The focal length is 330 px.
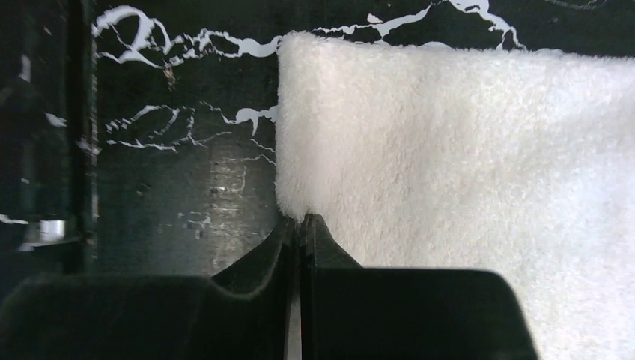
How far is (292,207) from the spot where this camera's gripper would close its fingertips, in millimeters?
8

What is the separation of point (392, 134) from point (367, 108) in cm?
1.7

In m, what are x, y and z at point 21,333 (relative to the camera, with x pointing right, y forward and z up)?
(-0.027, 0.030, -0.014)

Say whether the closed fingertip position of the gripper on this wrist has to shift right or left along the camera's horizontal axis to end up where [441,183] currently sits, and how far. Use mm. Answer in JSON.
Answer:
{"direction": "right", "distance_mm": 66}

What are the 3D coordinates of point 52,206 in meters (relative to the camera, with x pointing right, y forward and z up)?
(-0.132, 0.160, -0.012)

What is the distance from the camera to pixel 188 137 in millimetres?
159

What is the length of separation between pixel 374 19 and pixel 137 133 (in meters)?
0.129

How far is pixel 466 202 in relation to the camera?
153mm

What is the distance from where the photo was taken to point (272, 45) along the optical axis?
15.9cm

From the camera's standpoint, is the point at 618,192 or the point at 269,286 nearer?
the point at 269,286

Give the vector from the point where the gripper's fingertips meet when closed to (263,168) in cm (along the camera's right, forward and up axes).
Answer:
(-1.8, 1.1, 2.5)

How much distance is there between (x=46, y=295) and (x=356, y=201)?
0.127m

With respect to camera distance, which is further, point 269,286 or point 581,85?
point 581,85

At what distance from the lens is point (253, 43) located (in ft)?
0.519

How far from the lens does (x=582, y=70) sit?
15.6 cm

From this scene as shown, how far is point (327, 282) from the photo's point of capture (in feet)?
0.134

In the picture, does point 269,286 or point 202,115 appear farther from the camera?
point 202,115

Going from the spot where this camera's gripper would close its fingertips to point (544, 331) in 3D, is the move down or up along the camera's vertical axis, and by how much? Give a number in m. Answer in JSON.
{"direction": "down", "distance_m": 0.054}

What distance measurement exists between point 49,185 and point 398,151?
172mm

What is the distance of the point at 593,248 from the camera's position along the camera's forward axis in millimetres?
154

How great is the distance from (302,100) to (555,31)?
0.443ft

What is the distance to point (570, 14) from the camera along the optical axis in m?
0.164

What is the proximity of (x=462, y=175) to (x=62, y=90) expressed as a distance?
198 mm

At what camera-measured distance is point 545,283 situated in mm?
155

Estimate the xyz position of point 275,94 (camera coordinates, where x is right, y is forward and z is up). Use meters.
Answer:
(-0.021, 0.160, 0.043)
